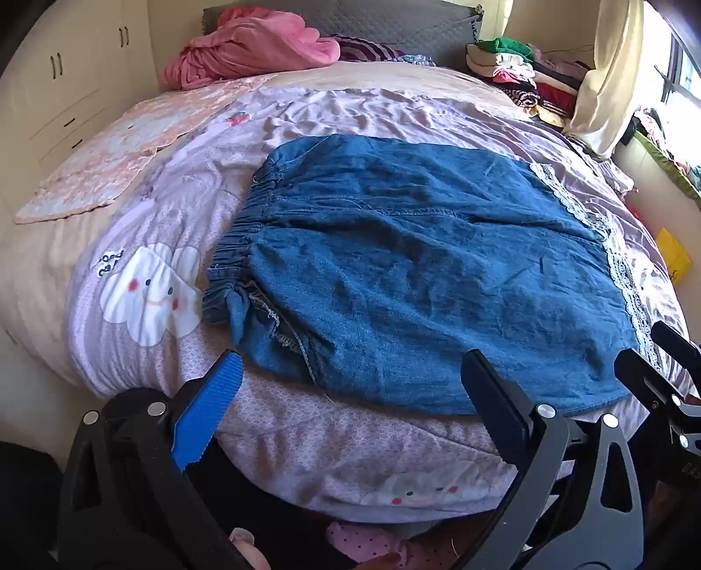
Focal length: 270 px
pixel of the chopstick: Can't see any chopstick.
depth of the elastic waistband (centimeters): 22.2
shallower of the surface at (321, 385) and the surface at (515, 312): surface at (321, 385)
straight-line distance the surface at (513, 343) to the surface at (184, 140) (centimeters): 60.3
